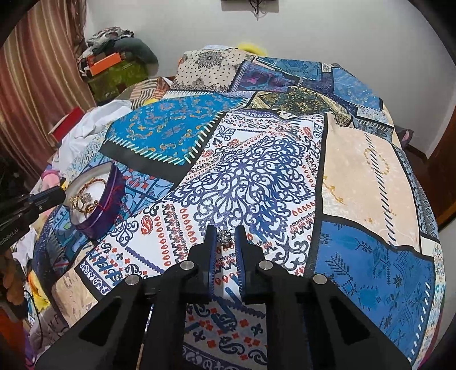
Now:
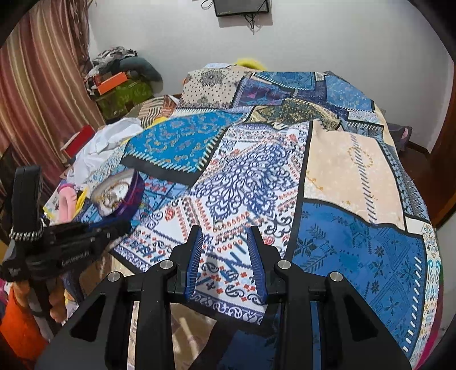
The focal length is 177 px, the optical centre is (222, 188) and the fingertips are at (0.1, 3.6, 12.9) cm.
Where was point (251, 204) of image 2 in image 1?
[255, 223]
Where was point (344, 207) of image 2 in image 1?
[367, 227]
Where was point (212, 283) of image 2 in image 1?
[201, 332]
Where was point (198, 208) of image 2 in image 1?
[183, 221]
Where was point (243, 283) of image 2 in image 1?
[243, 335]
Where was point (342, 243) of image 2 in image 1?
[364, 277]
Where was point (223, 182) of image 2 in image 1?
[218, 186]
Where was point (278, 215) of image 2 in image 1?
[291, 239]
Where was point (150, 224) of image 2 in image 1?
[122, 237]
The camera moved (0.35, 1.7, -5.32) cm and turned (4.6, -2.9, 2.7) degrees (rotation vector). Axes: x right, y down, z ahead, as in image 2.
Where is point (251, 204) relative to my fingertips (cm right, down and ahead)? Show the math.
Same point in image 1: (255, 223)
Lens distortion: small
Corrected for the turn = (255, 223) rotated by (-4.6, 2.9, -2.7) degrees = (267, 237)
Shift in y = 237 − 204 = 33 px
Pixels from centre = 237 − 188 = 49 px
Depth = (focal length × move down − pixels from centre × move ahead) / shift = (177 × 1.7 − 49 × (-5.32)) / 33 = (300.9 − (-260.68)) / 33 = 561.58 / 33 = 17.0 cm
Right of the camera = (x − centre x) × depth / focal length = (251 − 222) × 17.0 / 177 = 2.8 cm
Down from the camera = (y − centre y) × depth / focal length = (204 − 188) × 17.0 / 177 = 1.5 cm
Offset = (right, down, depth) − fingertips = (2.8, 1.5, 17.0) − (0.1, 3.6, 12.9) = (2.7, -2.1, 4.1) cm
Between the fingers? no
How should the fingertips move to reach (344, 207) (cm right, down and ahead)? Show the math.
Same point in image 1: (367, 227)
Lens distortion: too large to triangulate
Depth by eye ≈ 15.8 cm
Right of the camera ≈ 13.3 cm
Down from the camera ≈ 2.1 cm
Offset = (right, down, depth) − fingertips = (13.3, 2.1, 15.8) − (0.1, 3.6, 12.9) = (13.2, -1.5, 2.9) cm
Between the fingers? no
